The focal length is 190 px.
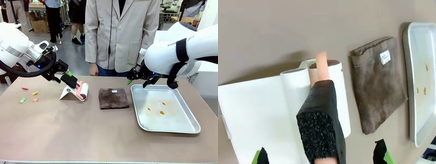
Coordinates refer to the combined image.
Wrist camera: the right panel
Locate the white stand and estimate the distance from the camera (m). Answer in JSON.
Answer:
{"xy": [257, 123], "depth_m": 0.195}

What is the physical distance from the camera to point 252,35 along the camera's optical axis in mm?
224

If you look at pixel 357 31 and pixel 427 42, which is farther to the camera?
pixel 427 42

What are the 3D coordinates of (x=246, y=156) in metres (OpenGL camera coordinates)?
(-0.096, -0.090, -0.208)

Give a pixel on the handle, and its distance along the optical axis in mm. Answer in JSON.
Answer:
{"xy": [322, 163], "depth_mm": 117}

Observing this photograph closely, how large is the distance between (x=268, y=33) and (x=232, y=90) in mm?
90

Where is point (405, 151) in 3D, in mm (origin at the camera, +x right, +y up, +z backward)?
(241, -203, -526)

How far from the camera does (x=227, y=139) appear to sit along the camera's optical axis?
0.672 ft

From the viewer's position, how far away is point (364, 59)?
0.35 m

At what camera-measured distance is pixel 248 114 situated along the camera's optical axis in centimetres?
19.4

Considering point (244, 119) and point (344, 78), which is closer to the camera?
point (244, 119)

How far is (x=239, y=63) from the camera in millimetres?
214

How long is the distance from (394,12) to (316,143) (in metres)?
0.43

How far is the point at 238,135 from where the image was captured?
0.665 ft

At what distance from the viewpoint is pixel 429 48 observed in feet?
2.04

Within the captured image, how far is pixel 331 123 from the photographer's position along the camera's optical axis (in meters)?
0.11

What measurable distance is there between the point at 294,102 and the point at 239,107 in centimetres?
7.0

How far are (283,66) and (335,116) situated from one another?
150 mm

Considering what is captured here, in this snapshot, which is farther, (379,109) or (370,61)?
(379,109)
